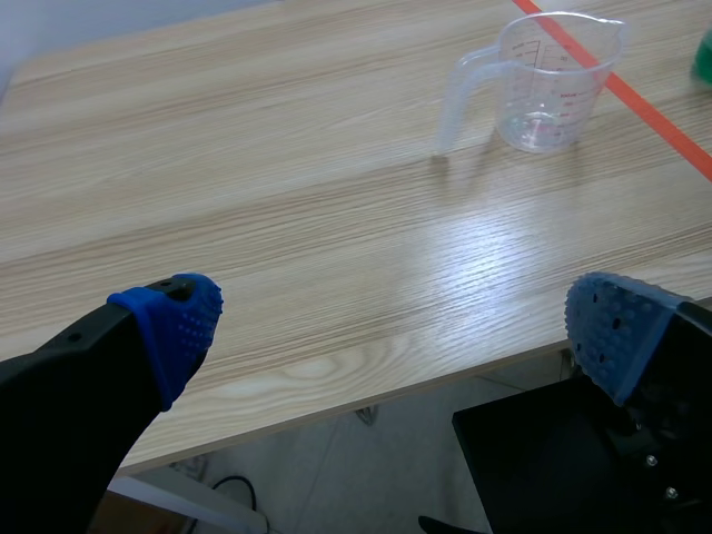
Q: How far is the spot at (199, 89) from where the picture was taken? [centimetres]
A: approx. 50.1 cm
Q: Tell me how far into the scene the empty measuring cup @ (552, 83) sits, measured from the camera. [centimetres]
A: approx. 31.8 cm
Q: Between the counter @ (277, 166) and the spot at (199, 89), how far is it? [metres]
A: approx. 0.180 m
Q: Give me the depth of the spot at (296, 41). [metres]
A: approx. 0.544 m
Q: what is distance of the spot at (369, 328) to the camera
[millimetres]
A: approx. 301 mm
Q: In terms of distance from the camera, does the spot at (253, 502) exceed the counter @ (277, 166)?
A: yes
